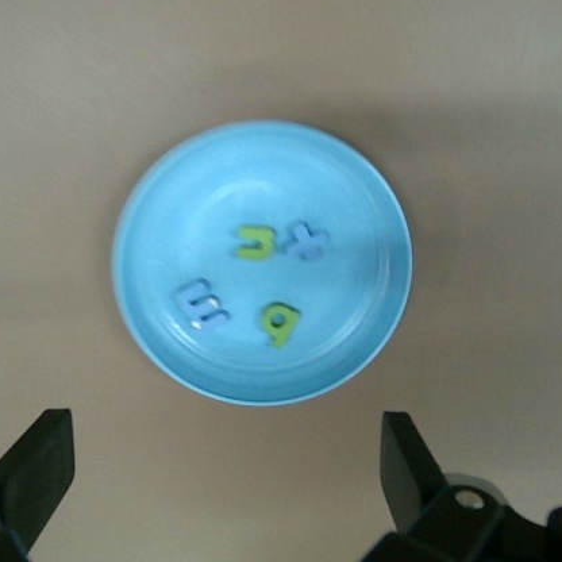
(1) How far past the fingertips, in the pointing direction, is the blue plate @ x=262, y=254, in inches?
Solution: It's 8.1 inches.
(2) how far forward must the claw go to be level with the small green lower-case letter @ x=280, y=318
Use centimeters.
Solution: Approx. 22.0 centimeters.
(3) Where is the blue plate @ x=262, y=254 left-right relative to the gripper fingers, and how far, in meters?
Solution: About 0.012 meters right.
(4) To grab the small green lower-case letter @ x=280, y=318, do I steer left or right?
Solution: Right, judging by the image.
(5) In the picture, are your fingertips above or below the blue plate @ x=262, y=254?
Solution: The fingertips appear below the blue plate @ x=262, y=254 in the picture.
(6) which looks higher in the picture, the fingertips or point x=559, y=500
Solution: The fingertips are higher in the picture.
